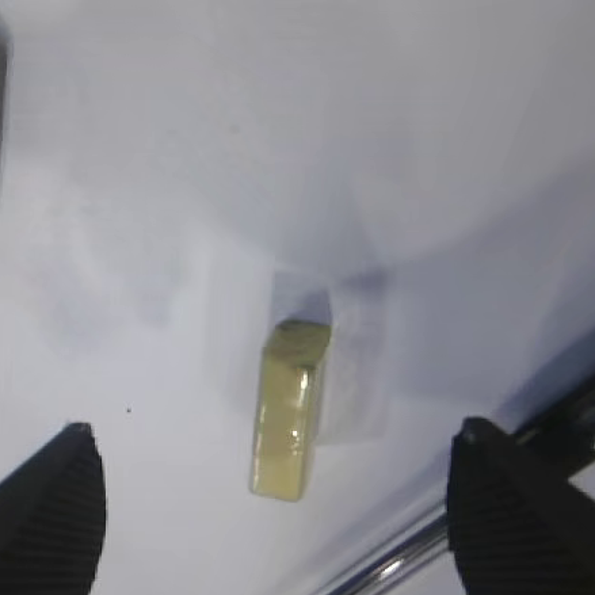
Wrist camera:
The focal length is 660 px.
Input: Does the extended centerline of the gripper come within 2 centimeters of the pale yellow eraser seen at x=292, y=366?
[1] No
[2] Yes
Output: [2] Yes
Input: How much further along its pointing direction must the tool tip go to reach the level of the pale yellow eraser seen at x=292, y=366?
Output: 14 millimeters
